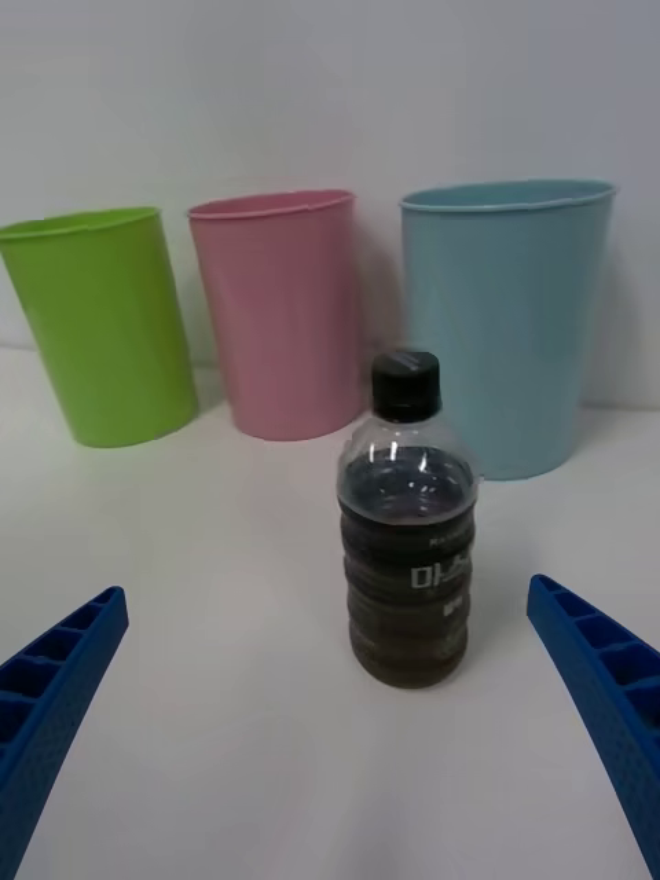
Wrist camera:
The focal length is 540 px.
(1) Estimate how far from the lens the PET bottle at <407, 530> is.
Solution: About 0.238 m.
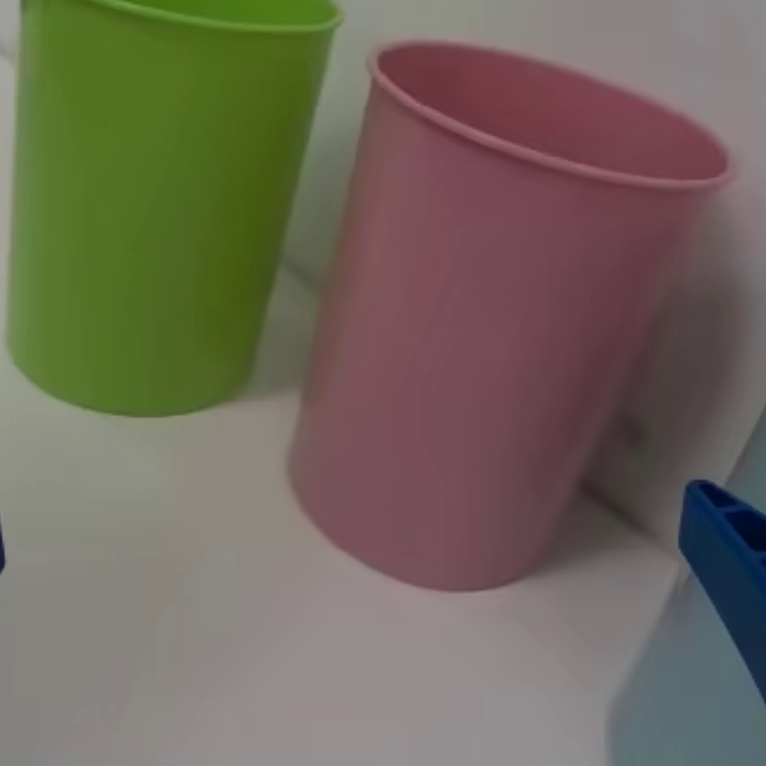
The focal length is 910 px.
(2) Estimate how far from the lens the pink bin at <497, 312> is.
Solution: About 0.361 m.
